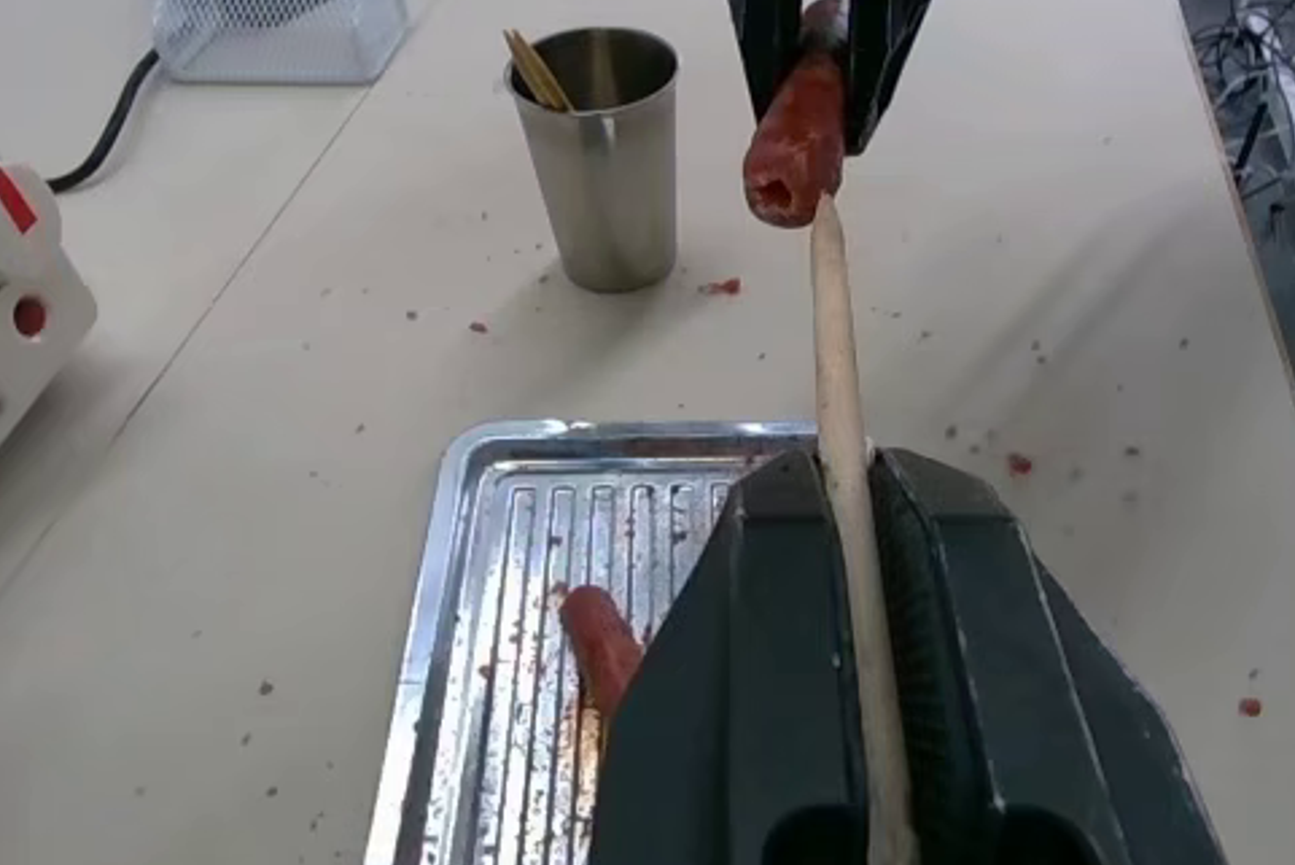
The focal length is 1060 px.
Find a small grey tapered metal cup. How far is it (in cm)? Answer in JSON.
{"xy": [601, 157], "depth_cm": 35.8}
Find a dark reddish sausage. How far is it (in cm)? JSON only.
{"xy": [792, 165], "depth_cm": 16.0}
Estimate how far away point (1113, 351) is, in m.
0.37
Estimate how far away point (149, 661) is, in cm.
29.4
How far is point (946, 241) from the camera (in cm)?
41.7
